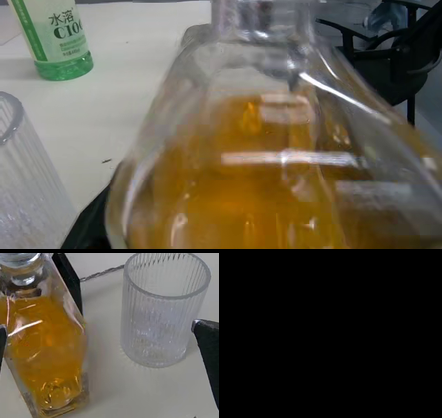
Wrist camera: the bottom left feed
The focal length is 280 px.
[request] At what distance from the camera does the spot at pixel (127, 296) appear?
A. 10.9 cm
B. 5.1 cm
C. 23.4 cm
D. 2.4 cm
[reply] C.
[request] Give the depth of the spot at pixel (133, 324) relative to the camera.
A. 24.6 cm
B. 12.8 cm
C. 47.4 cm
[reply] A.
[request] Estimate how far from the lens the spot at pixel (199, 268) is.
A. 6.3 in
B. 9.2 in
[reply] B.
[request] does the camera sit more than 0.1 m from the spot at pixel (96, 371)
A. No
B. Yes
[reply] B.
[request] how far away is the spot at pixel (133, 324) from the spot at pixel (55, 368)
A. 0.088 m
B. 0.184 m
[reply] A.
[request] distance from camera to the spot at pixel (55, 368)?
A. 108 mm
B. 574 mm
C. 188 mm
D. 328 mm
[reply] C.
